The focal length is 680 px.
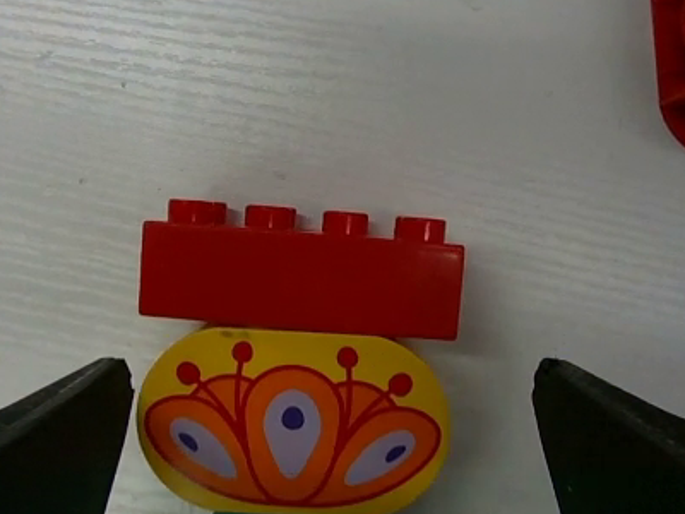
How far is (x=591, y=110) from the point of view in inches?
6.29

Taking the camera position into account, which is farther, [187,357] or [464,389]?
[464,389]

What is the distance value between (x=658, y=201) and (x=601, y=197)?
13 millimetres

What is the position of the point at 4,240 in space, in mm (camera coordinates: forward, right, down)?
(162, -82, -4)

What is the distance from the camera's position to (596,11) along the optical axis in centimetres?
15.8

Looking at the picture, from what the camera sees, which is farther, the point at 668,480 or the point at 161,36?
the point at 161,36

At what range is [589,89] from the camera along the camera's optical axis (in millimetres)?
160

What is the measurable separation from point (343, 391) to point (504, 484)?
0.196 feet

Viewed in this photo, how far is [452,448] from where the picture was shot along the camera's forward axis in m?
0.165

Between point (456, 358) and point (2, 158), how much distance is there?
120 mm

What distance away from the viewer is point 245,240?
0.432 feet

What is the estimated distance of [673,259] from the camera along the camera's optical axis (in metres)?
0.162

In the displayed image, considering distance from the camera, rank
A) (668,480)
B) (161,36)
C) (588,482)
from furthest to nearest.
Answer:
(161,36), (588,482), (668,480)

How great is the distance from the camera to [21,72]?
6.28 inches

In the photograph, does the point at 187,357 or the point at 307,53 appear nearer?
the point at 187,357

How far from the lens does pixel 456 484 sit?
0.166 metres

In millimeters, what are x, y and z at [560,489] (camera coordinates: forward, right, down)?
(132, 43, 46)

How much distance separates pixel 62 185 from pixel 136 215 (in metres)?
0.019

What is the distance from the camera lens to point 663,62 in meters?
0.156

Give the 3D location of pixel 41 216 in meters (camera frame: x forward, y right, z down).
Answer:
(0.162, -0.073, -0.010)

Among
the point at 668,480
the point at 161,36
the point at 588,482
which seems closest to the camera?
the point at 668,480
